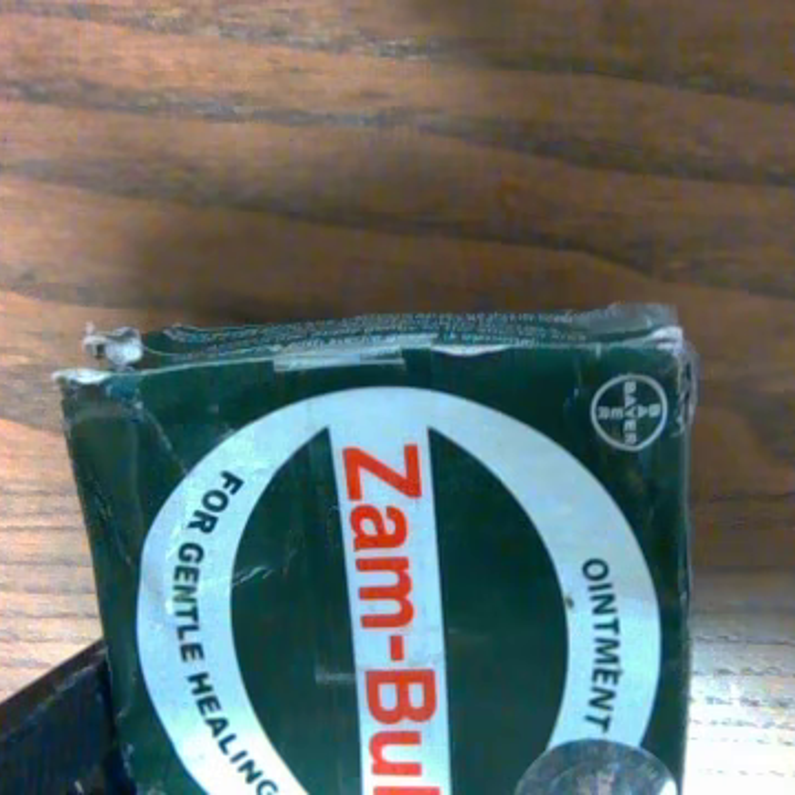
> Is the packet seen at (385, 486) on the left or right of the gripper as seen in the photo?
left
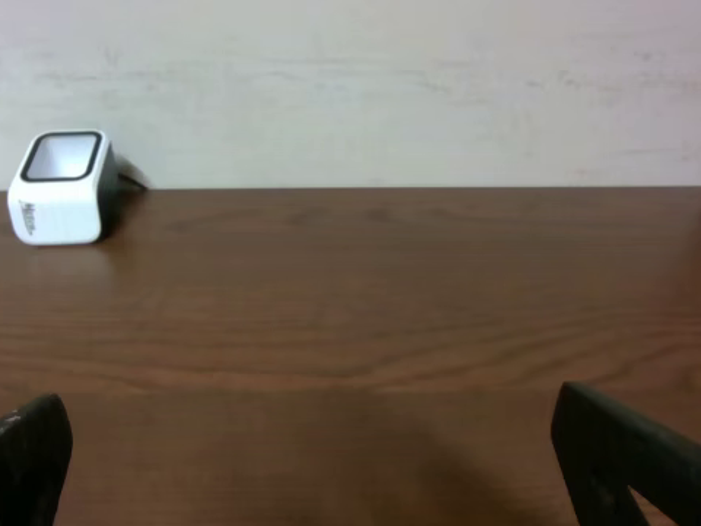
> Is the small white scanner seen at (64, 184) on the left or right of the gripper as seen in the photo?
left
